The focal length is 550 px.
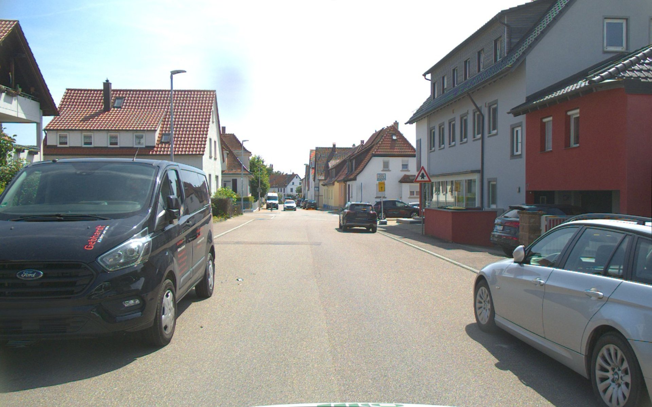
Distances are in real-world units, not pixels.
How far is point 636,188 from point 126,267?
1425 cm

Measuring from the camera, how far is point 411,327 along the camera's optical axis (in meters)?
6.68

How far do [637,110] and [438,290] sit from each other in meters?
9.17

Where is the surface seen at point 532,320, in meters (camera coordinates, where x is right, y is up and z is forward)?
(1.97, -1.13, 5.37)

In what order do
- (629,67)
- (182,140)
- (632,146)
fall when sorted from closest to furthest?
(632,146)
(629,67)
(182,140)

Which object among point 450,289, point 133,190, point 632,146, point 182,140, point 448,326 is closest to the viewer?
point 448,326

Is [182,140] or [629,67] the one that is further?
[182,140]

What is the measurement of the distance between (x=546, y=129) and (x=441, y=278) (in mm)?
10974

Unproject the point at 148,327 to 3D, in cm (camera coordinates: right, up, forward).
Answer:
(-176, -117, 528)

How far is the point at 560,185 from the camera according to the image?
18607 mm

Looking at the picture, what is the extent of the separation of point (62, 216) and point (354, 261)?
9.56m

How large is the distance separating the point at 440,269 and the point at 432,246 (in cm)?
616

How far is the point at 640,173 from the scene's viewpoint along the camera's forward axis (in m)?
15.1

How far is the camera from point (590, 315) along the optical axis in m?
4.35

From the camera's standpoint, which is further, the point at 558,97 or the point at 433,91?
the point at 433,91

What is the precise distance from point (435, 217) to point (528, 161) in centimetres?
450

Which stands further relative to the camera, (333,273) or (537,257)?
(333,273)

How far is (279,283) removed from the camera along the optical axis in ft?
33.7

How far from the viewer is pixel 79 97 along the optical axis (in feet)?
140

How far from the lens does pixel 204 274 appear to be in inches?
319

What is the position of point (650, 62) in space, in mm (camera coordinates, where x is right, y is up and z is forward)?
(9682, 3996, 16632)

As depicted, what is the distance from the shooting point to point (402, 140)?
60696 mm

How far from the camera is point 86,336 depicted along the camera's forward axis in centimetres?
479
